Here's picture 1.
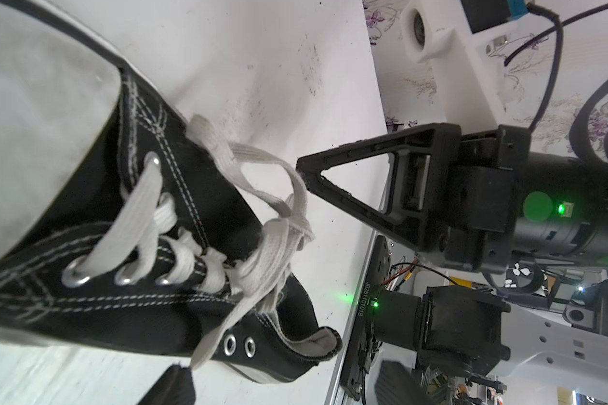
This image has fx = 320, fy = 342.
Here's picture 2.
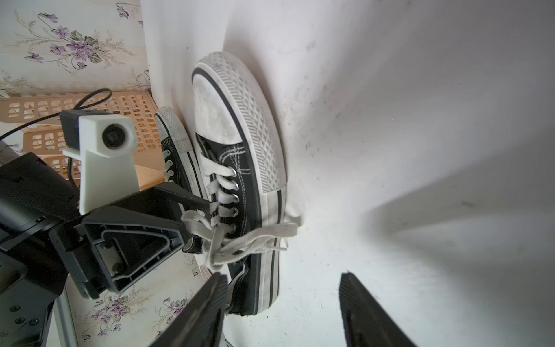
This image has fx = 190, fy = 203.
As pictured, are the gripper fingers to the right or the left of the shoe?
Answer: Right
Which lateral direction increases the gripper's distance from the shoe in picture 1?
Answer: Right
